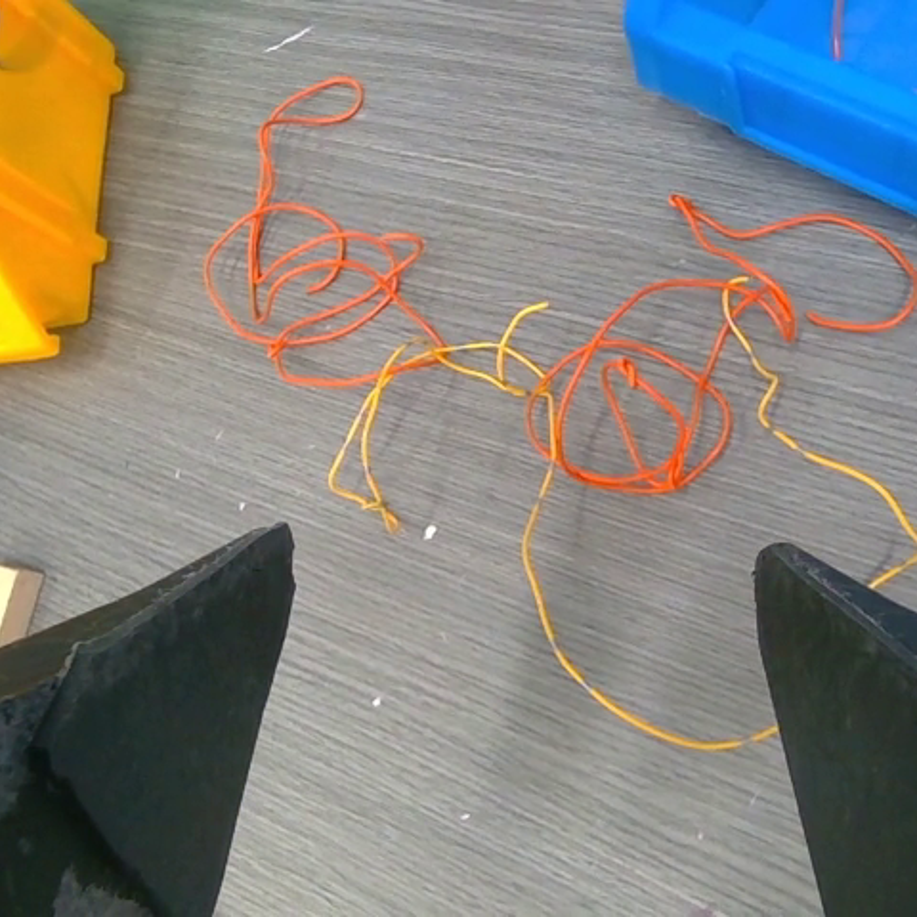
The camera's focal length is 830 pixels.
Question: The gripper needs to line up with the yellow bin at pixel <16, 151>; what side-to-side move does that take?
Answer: 20.8 centimeters to the left

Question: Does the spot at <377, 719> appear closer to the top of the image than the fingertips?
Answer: no

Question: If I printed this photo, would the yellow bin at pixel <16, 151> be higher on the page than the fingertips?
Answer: yes

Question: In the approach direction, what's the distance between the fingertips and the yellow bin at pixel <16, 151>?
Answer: 22.4 centimeters

